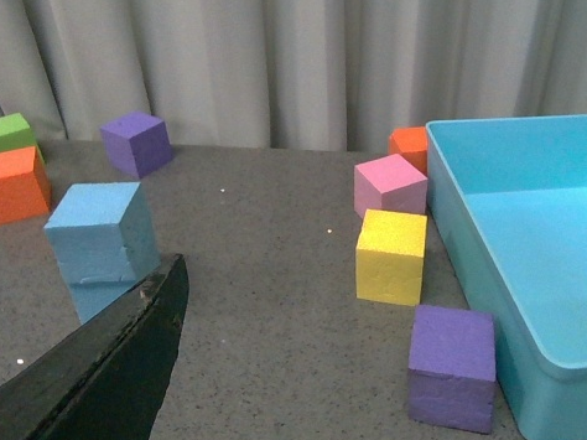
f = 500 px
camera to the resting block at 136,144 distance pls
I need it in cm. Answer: 62.5 centimetres
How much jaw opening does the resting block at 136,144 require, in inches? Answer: 3.2 inches
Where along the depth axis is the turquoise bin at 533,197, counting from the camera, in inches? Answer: 23.4 inches
